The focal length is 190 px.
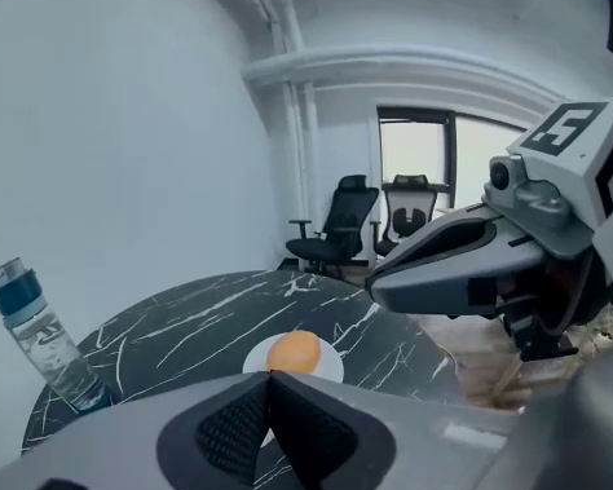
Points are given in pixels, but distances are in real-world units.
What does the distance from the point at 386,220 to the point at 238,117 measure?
1.726 metres

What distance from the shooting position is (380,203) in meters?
2.087

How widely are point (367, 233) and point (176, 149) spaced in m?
1.961

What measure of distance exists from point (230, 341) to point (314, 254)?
4.161 feet

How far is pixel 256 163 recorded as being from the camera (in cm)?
168.4

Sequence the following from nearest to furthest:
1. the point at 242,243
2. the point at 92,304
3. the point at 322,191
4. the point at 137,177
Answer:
1. the point at 92,304
2. the point at 137,177
3. the point at 242,243
4. the point at 322,191

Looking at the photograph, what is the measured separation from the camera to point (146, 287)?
0.588 metres

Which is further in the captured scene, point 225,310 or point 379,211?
point 379,211

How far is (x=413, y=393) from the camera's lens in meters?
0.221

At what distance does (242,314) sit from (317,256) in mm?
1185

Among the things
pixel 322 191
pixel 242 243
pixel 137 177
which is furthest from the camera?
pixel 322 191

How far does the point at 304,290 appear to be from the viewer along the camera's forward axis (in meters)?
0.510

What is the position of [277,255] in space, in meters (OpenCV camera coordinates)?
(-0.321, 0.113, 2.150)

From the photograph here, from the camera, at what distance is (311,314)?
40.7 centimetres

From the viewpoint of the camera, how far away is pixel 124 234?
51.9cm

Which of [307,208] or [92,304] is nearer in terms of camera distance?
[92,304]

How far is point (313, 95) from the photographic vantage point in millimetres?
1689

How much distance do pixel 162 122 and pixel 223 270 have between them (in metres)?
0.892

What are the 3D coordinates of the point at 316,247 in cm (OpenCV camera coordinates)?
(8.4, 2.2, 170.4)

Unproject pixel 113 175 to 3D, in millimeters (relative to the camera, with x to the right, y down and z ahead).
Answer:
(-649, -274, 469)

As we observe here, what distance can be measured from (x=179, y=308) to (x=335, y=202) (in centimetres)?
180.5

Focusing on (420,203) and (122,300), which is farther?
(420,203)

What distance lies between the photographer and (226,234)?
3.964 ft
